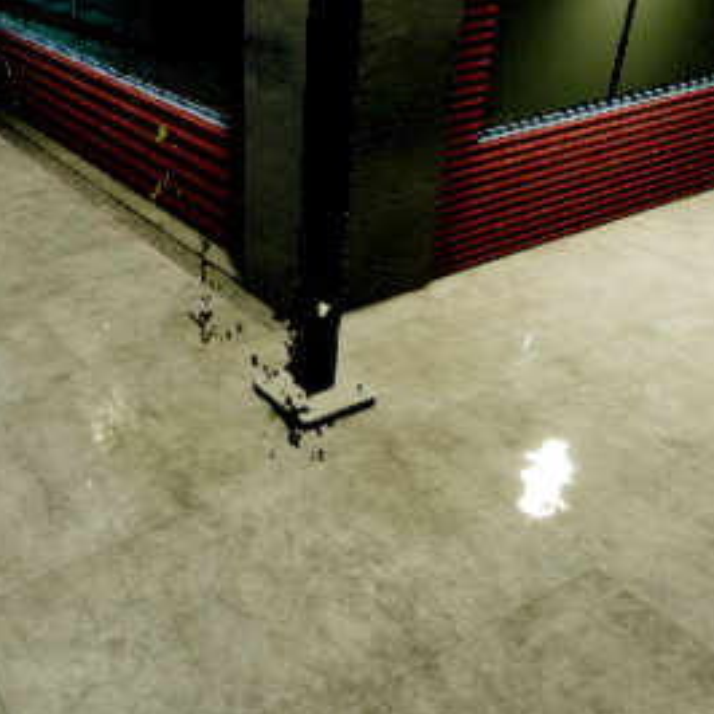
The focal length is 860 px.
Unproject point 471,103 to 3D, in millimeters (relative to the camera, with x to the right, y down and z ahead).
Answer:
(717, -1712, 6147)

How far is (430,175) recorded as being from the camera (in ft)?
19.3

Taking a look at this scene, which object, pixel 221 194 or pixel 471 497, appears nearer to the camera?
pixel 471 497

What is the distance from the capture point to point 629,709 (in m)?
3.40

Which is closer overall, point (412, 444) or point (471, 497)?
point (471, 497)

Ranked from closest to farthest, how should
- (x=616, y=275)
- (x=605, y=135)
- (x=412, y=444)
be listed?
(x=412, y=444), (x=616, y=275), (x=605, y=135)

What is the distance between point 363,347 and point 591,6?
3.15 metres

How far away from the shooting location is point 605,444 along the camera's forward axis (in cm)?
487

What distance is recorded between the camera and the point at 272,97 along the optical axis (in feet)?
18.2

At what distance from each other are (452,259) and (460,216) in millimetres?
339

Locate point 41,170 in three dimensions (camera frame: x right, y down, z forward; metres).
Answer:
(-3.14, -1.85, 8.15)

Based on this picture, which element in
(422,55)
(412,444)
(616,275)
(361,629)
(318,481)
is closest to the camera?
(361,629)

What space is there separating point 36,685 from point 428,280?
4.07 m

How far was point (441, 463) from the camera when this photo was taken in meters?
4.61

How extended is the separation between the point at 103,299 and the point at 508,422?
289 cm

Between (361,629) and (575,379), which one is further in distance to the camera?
(575,379)

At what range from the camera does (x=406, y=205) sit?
19.3ft

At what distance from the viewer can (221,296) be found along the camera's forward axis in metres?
6.38

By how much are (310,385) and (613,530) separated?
5.54ft

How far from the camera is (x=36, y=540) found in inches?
150

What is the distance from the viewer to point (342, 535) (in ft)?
13.3

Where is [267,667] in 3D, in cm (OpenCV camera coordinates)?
(-37, 124, 336)

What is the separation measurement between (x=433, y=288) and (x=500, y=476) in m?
2.13
